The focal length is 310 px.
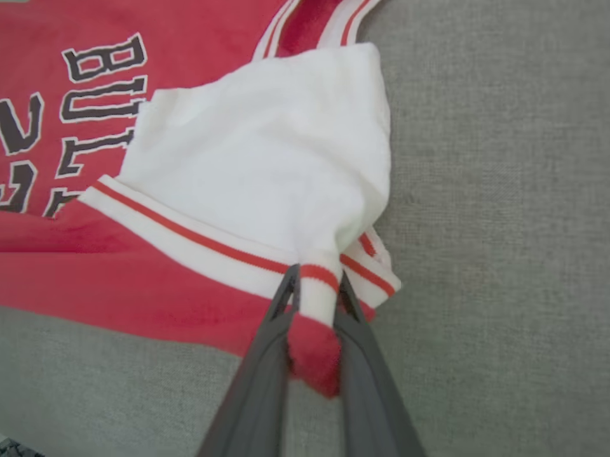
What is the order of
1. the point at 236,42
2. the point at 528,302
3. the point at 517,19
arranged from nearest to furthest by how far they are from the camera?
the point at 528,302, the point at 517,19, the point at 236,42

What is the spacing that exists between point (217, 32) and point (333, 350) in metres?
0.171

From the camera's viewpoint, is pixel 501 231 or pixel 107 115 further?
pixel 107 115

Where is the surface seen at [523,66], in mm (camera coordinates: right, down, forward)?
(91, -68, 124)

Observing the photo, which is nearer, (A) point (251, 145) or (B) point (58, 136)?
(A) point (251, 145)

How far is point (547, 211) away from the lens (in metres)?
0.112

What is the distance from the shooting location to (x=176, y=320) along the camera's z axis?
0.139m

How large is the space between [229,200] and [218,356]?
0.225 ft

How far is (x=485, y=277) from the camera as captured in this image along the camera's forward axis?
11.4 cm

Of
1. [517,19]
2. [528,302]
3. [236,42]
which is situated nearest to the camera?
[528,302]

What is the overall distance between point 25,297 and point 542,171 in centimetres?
24.7

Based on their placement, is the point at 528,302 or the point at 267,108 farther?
the point at 267,108

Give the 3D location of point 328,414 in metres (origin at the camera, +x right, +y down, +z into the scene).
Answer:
(0.009, 0.075, 0.124)

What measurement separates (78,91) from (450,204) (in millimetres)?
216

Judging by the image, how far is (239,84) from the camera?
0.472 ft

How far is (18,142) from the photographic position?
19.7 cm

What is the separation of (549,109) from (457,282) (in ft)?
0.258

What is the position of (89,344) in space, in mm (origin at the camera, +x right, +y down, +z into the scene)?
(-113, 61, 165)

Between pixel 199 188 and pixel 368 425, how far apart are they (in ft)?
0.394

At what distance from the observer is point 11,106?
8.11 inches

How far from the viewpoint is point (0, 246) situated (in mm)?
175

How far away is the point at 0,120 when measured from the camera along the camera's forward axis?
8.17 inches

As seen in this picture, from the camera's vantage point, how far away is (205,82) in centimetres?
15.9
